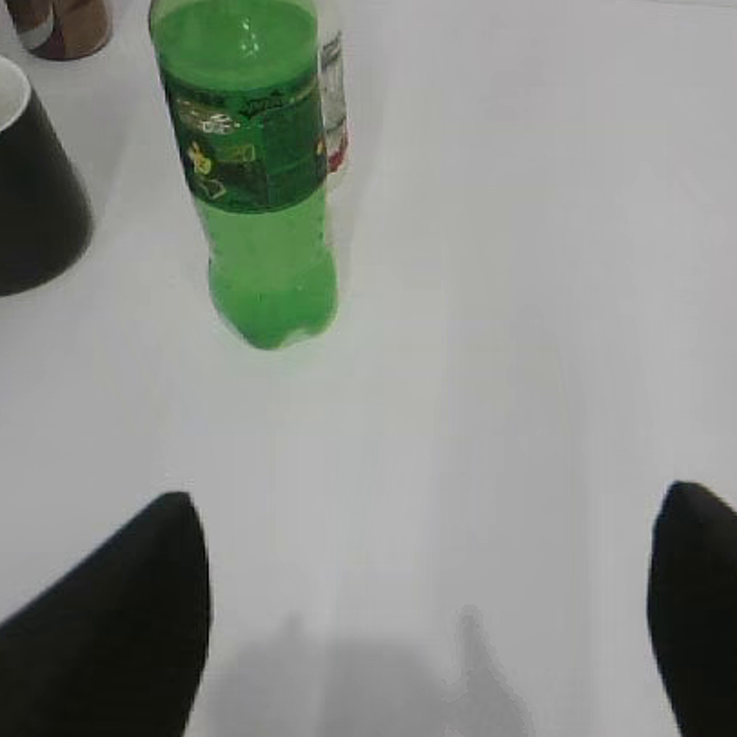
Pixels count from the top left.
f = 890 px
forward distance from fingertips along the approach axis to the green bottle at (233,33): 21.8 cm
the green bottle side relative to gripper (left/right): Left
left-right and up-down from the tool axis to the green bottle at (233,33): Left 6.3 cm / up 5.3 cm
